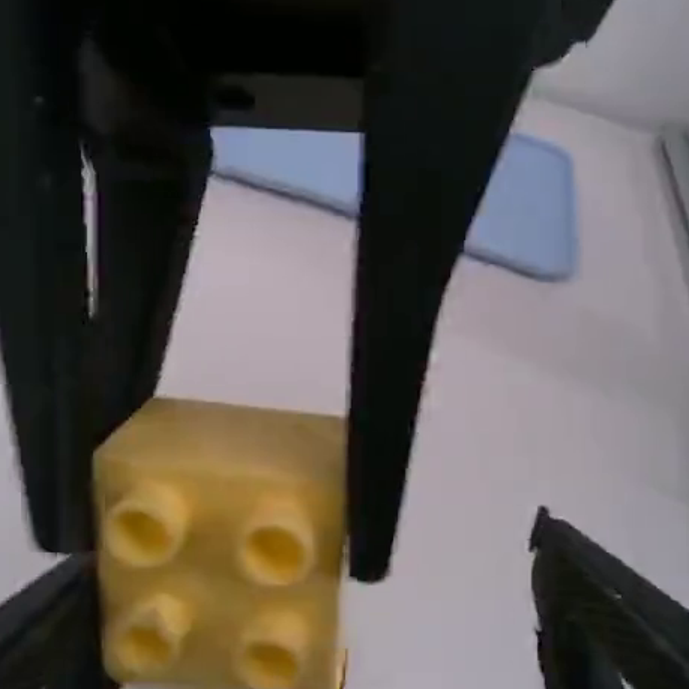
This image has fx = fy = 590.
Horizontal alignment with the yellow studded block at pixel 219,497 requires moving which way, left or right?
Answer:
Left
